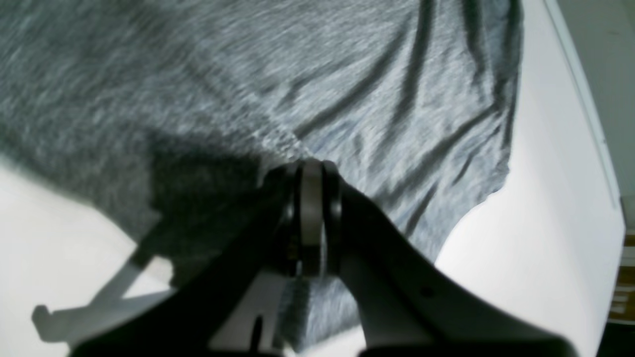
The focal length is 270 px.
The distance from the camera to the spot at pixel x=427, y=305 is 52 mm.
